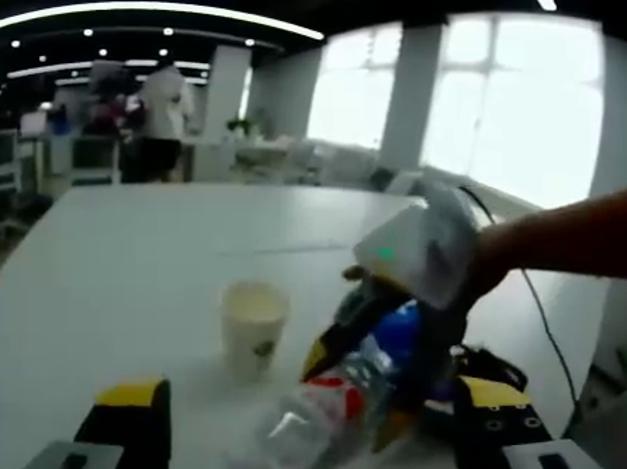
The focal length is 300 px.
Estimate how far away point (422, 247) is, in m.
0.171
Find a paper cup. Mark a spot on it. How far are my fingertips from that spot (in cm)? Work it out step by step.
Where the fingertips would meet: at (304, 372), depth: about 12.4 cm
Paper cup: at (256, 306), depth: about 29.0 cm
Ahead = object depth - fingertip depth = 29.0 - 12.4 = 16.6 cm
Right of the fingertips: about -5.1 cm
Down from the fingertips: about -0.2 cm
Total distance = sqrt(ahead^2 + right^2 + down^2) = sqrt(16.6^2 + (-5.1)^2 + (-0.2)^2) = 17.4 cm
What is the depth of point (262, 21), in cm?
317.9
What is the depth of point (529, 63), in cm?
161.6
